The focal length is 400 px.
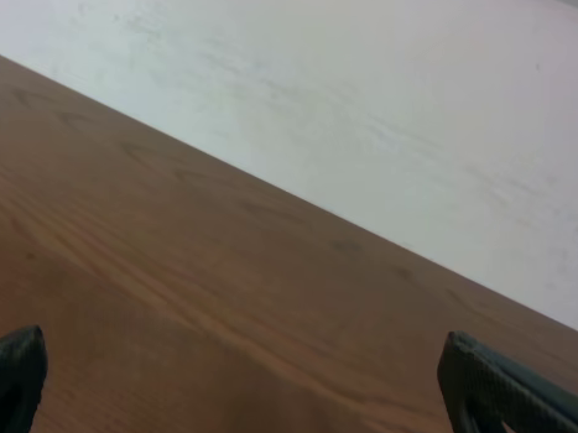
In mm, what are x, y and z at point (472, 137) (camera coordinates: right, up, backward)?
(238, 103, -555)

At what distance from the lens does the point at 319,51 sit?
21.83 inches

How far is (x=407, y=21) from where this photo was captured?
0.52 m

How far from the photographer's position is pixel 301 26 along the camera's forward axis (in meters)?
0.55

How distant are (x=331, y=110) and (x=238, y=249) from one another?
0.840 feet

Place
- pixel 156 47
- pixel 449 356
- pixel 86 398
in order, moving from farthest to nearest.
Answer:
pixel 156 47, pixel 86 398, pixel 449 356

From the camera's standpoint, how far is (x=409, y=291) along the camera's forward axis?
522mm

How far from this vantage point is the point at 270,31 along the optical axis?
1.832 feet

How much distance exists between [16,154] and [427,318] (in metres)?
0.51

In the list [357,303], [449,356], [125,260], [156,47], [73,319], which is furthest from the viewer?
[156,47]

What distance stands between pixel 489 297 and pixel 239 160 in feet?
1.36

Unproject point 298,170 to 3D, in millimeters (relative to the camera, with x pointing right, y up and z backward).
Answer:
(14, 71, -620)

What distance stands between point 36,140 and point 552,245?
2.270 ft

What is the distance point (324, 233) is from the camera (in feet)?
1.86

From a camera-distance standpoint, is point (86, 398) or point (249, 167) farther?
point (249, 167)

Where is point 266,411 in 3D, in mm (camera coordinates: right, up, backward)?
(-16, -140, -289)

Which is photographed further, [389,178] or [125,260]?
[389,178]

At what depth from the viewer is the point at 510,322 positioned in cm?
56.1

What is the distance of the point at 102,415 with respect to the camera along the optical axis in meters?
0.23

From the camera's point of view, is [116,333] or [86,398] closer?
[86,398]

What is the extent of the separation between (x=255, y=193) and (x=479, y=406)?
0.51 metres

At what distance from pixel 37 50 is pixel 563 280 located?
89.4 centimetres

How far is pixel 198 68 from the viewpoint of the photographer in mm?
597
